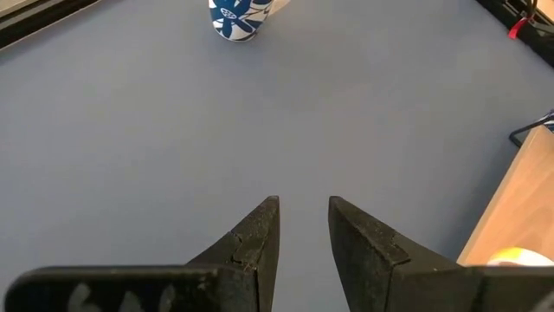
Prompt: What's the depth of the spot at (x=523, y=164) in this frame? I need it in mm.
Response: 368 millimetres.

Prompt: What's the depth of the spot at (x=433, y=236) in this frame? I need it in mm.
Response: 353 millimetres.

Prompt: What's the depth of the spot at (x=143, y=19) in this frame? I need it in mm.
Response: 349 millimetres.

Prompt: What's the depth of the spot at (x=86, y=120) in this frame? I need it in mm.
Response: 299 millimetres.

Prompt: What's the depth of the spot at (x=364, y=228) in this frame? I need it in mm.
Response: 78 millimetres.

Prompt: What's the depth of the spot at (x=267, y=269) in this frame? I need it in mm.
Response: 72 millimetres.

